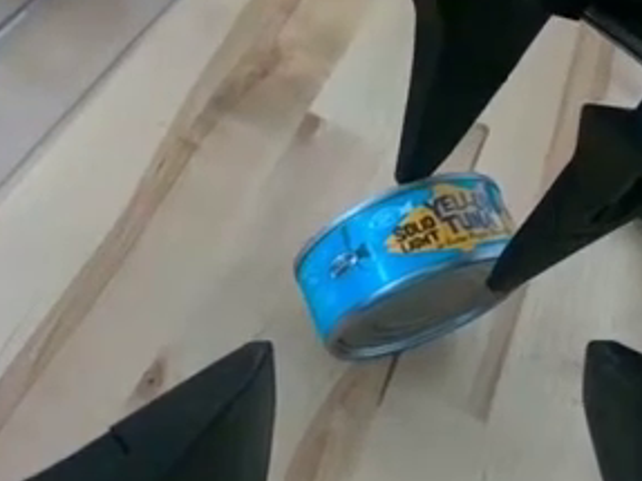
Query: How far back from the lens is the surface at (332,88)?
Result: 37.3 cm
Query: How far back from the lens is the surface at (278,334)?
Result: 29.8 cm
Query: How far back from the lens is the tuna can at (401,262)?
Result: 23.4 cm
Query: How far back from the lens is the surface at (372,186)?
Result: 34.5 cm
